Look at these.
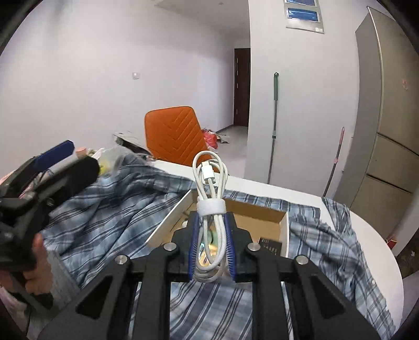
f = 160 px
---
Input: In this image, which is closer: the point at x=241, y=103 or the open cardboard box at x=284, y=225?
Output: In the depth comparison of the point at x=241, y=103 and the open cardboard box at x=284, y=225, the closer one is the open cardboard box at x=284, y=225.
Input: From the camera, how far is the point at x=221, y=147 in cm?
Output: The camera is separated from the point at x=221, y=147 by 287 centimeters.
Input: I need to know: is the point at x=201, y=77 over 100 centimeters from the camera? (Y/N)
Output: Y
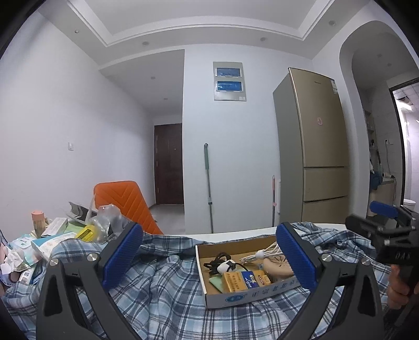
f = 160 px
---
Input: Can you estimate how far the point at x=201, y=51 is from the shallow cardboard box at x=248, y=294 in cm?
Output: The straight-line distance between the shallow cardboard box at x=248, y=294 and the point at x=201, y=51 is 205 centimeters.
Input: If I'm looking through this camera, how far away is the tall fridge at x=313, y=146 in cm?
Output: The range from the camera to the tall fridge at x=313, y=146 is 99 centimeters.
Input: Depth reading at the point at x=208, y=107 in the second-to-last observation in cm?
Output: The distance between the lens and the point at x=208, y=107 in the second-to-last observation is 299 centimeters.
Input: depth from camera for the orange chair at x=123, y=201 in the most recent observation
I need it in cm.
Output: The orange chair at x=123, y=201 in the most recent observation is at a depth of 84 centimeters.
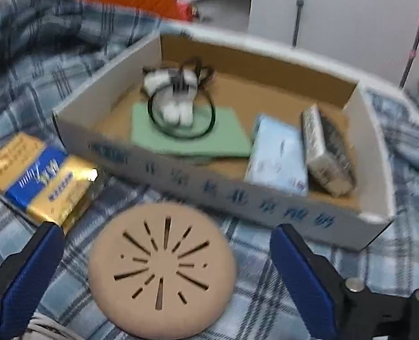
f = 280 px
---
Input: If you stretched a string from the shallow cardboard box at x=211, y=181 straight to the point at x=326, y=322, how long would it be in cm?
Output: The shallow cardboard box at x=211, y=181 and the point at x=326, y=322 are 11 centimeters apart.
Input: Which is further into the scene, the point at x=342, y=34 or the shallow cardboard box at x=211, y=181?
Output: Between the point at x=342, y=34 and the shallow cardboard box at x=211, y=181, the one lying at greater depth is the point at x=342, y=34.
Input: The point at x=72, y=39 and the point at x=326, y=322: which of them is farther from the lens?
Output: As for the point at x=72, y=39 and the point at x=326, y=322, the farther away is the point at x=72, y=39.
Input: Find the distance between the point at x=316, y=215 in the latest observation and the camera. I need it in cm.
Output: The camera sees the point at x=316, y=215 in the latest observation at a depth of 16 centimeters.
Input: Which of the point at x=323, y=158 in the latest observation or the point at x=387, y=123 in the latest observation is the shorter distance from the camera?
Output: Between the point at x=323, y=158 in the latest observation and the point at x=387, y=123 in the latest observation, the one more in the foreground is the point at x=323, y=158 in the latest observation.
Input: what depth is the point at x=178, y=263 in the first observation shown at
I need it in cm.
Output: The distance between the lens and the point at x=178, y=263 in the first observation shown is 7 centimeters.
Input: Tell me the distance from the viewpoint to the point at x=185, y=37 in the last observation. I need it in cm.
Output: The point at x=185, y=37 in the last observation appears at a camera distance of 29 centimeters.
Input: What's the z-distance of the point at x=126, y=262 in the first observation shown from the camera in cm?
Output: From the lens, the point at x=126, y=262 in the first observation shown is about 7 centimeters away.
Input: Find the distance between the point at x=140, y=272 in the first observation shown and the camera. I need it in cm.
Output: The camera depth at the point at x=140, y=272 in the first observation shown is 7 centimeters.
